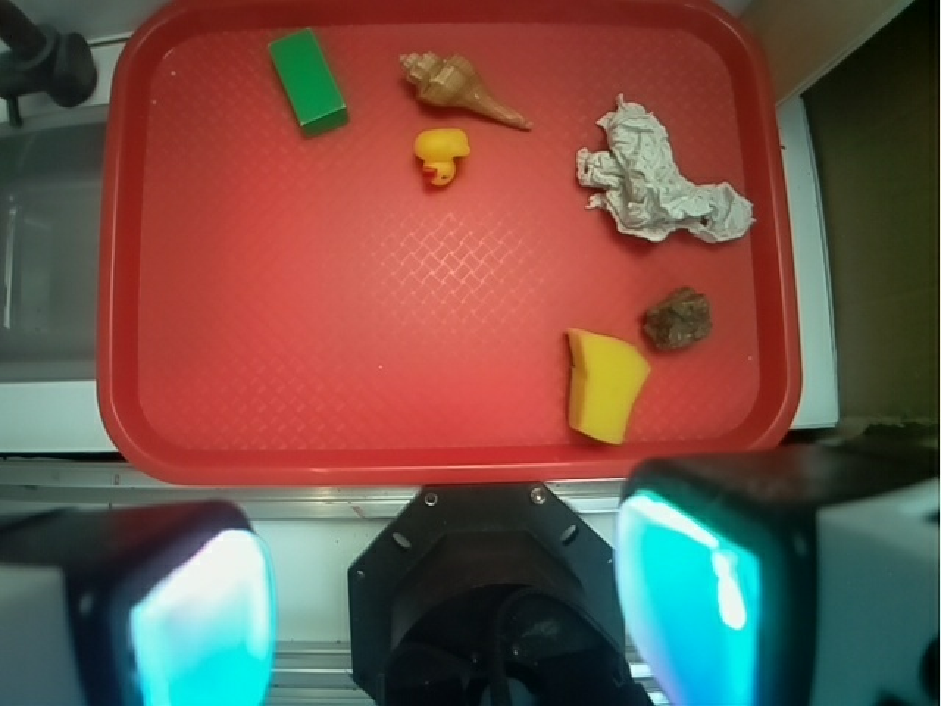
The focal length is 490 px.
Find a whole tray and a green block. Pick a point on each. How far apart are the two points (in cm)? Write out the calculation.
Whole tray: pixel (146, 293), depth ≈ 27.9 cm
Green block: pixel (309, 83), depth ≈ 28.1 cm
Gap across the image ≈ 15.8 cm
Depth gap = 28.1 - 27.9 = 0.2 cm
Distance = sqrt(gap across the image^2 + depth gap^2) = sqrt(15.8^2 + 0.2^2) = 15.8 cm
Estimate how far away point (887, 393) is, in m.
0.264
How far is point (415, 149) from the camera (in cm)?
28.4
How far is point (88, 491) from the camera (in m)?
0.276
